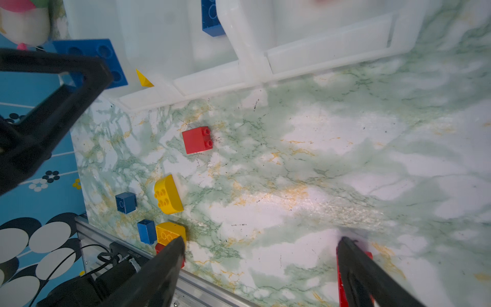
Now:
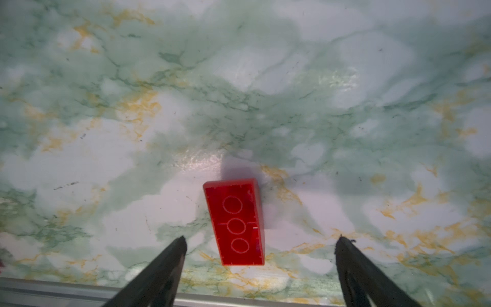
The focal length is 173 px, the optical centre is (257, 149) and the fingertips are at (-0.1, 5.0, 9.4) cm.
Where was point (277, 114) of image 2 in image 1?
[388, 212]
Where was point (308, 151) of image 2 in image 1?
[413, 240]
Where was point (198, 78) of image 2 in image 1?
[334, 183]
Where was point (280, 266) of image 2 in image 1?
out of view
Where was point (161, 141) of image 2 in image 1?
[303, 213]
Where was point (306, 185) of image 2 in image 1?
[409, 265]
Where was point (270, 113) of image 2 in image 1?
[382, 211]
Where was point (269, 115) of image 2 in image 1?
[382, 211]
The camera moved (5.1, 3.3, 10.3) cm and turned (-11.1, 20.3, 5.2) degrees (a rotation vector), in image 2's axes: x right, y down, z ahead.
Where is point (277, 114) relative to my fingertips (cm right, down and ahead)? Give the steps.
Same point in image 1: (388, 212)
Lens distortion: small, but non-square pixels can throw off triangulation
Depth by eye ≈ 11.0 cm
Right of the camera = (x − centre x) × depth / focal length = (277 − 257) × 11.0 / 173 = 1.3 cm
Down from the camera = (y − centre y) × depth / focal length = (114 − 149) × 11.0 / 173 = -2.2 cm
Offset = (right, down, depth) − fingertips = (1.3, -2.2, 11.0) − (-0.1, 5.0, 9.4) = (1.4, -7.2, 1.6) cm
Between the fingers? no
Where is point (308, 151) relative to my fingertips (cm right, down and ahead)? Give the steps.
Same point in image 1: (413, 240)
Lens distortion: small, but non-square pixels can throw off triangulation
Depth by eye ≈ 11.6 cm
Right of the camera = (x − centre x) × depth / focal length = (308 − 257) × 11.6 / 173 = 3.4 cm
Down from the camera = (y − centre y) × depth / focal length = (151 − 149) × 11.6 / 173 = 0.1 cm
Offset = (right, down, depth) − fingertips = (3.4, 0.1, 11.6) − (-0.1, 5.0, 9.4) = (3.5, -4.9, 2.2) cm
Between the fingers? no
